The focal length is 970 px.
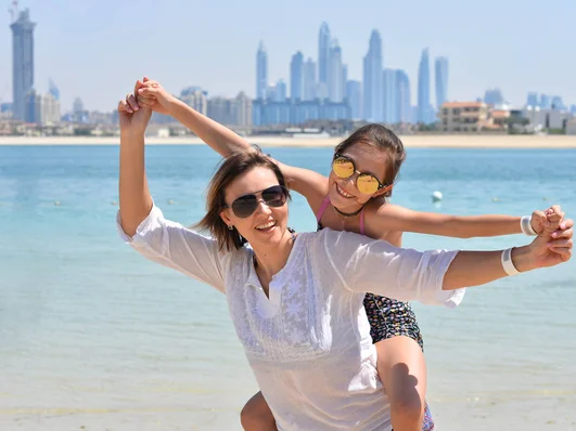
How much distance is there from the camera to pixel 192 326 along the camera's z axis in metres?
8.39

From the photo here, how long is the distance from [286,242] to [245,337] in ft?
0.95

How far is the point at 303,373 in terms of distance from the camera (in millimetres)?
2654

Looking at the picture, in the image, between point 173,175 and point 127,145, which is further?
point 173,175

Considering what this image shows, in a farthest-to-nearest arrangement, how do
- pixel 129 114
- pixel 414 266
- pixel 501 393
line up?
1. pixel 501 393
2. pixel 129 114
3. pixel 414 266

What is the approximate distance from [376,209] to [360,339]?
409mm

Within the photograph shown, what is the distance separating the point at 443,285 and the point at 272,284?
471 millimetres

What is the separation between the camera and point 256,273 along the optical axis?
277cm

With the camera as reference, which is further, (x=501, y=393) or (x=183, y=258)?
(x=501, y=393)

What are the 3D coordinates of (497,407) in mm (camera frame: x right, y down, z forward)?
(1284, 1181, 5927)

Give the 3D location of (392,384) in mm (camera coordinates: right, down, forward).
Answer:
(295, 481, 2743)

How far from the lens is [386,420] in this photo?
2.80m

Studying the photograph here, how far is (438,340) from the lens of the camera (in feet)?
25.2

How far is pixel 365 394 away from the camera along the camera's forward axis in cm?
275

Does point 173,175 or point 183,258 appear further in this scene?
point 173,175

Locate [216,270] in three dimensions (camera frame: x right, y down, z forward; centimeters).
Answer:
(-21, 16, 290)

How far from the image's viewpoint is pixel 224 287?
9.65ft

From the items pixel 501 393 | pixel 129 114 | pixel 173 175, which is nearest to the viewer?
pixel 129 114

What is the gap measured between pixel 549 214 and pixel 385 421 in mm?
842

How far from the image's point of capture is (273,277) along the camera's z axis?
267 cm

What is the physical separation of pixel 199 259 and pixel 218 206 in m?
0.20

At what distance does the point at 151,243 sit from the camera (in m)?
2.89

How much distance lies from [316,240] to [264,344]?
12.6 inches
